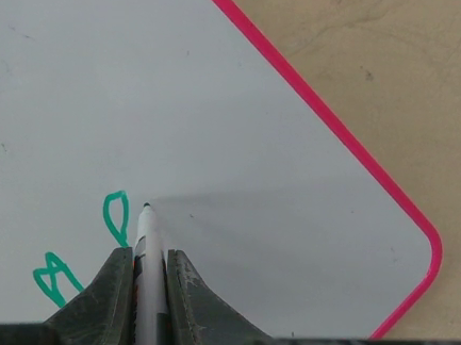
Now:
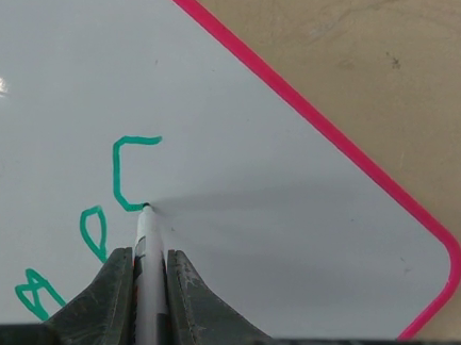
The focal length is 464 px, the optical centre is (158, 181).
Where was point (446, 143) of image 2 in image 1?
[415, 147]
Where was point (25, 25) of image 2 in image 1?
[63, 8]
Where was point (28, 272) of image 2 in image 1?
[47, 255]
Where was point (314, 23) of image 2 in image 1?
[294, 37]
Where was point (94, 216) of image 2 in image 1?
[117, 201]
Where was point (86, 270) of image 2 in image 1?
[104, 253]
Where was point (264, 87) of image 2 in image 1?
[278, 82]
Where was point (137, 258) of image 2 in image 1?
on the gripper
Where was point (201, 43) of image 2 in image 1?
[225, 37]
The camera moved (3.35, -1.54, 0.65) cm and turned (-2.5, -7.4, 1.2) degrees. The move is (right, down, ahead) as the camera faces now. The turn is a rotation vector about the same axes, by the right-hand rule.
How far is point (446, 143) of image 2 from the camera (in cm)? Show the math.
In image 1: (415, 147)
Lens distortion: small
Without the rotation = (415, 147) rotated by (2.5, 7.4, -1.2) degrees = (500, 116)
Disparity in x = 500 − 446 = 54 px
Pixels from centre = 500 − 158 = 342 px
Depth = (focal length × move right − pixels from centre × move ahead) / disparity = (464 × 3.35 − 342 × 0.65) / 54 = (1554.4 − 222.3) / 54 = 1332.1 / 54 = 24.7 cm
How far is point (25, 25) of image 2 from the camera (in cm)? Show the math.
In image 1: (63, 8)
Lens distortion: small
Without the rotation = (63, 8) rotated by (2.5, 7.4, -1.2) degrees = (119, -11)
Disparity in x = 119 − 25 = 94 px
Pixels from centre = 119 − 158 = -39 px
Depth = (focal length × move right − pixels from centre × move ahead) / disparity = (464 × 3.35 − (-39) × 0.65) / 94 = (1554.4 − (-25.35)) / 94 = 1579.75 / 94 = 16.8 cm
